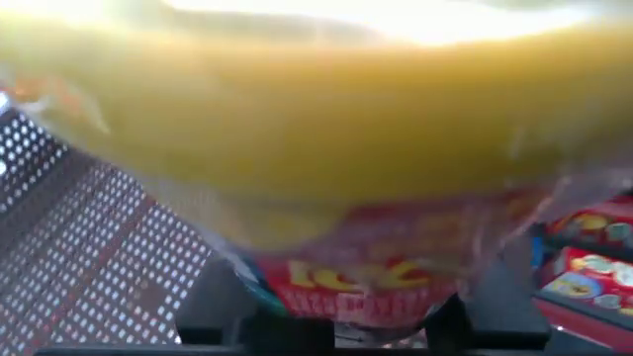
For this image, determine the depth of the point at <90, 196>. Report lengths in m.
I'd say 0.36 metres.
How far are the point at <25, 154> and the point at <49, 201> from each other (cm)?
Approximately 6 centimetres.
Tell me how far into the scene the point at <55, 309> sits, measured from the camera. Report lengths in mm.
Its depth is about 317 millimetres.
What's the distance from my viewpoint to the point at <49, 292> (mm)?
324 millimetres from the camera.
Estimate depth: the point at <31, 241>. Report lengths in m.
Somewhere near 0.35 metres.
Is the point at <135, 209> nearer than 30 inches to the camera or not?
yes
